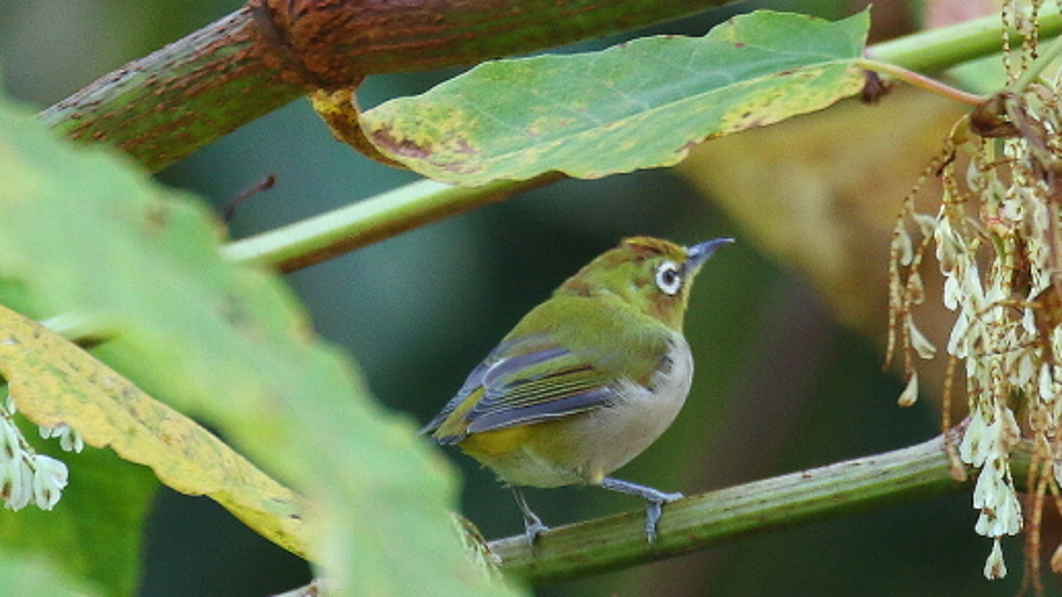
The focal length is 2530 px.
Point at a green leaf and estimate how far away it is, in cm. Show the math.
Pixel: (620, 99)
Edges: (377, 145), (859, 54)
Size in pixels = √((859 - 377)² + (145 - 54)²) = 491 px
True size ≈ 10.2 cm
Depth = focal length × true size / size in pixels = 2530 × 10.2 / 491 = 52.6 cm
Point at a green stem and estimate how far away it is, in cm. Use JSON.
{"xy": [462, 200], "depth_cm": 60.8}
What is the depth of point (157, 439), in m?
0.513
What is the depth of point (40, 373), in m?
0.500
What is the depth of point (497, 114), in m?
0.528
